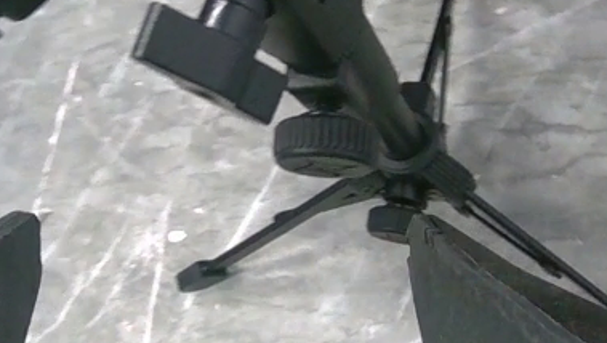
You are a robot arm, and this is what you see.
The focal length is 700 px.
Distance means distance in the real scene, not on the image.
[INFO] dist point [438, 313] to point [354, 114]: 1.8 inches
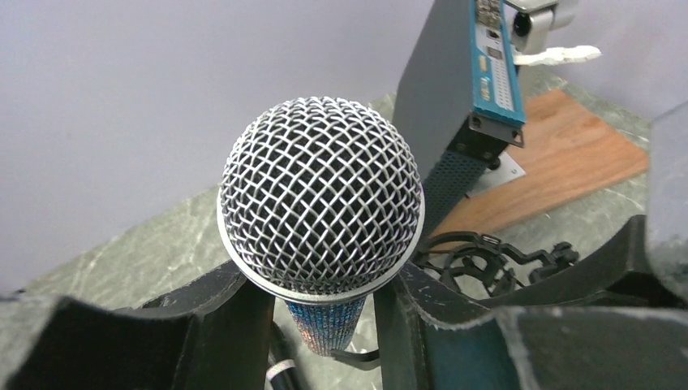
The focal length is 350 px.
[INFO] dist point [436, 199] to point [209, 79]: 17.8 inches
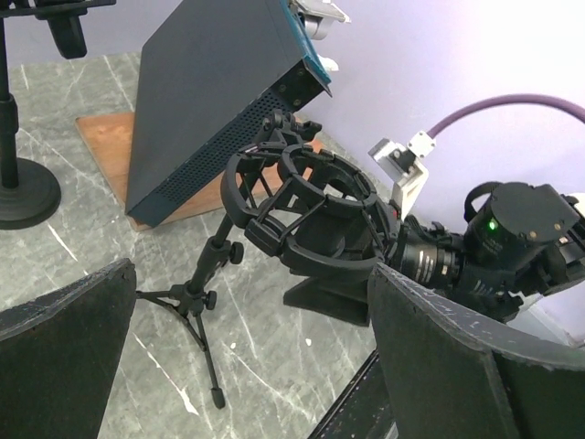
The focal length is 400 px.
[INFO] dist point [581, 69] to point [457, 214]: 12.4 inches
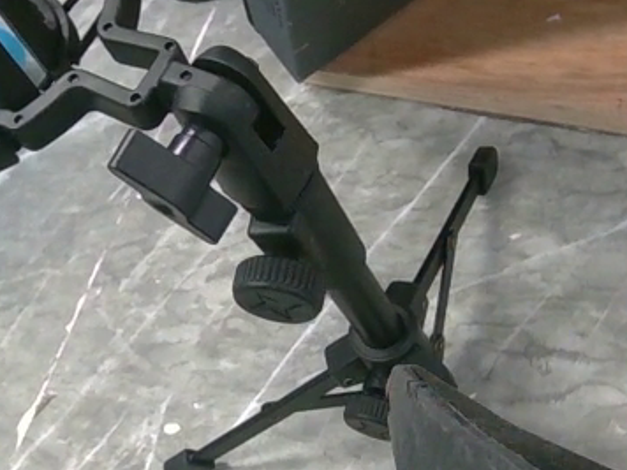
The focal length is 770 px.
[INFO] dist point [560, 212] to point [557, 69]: 2.6 inches
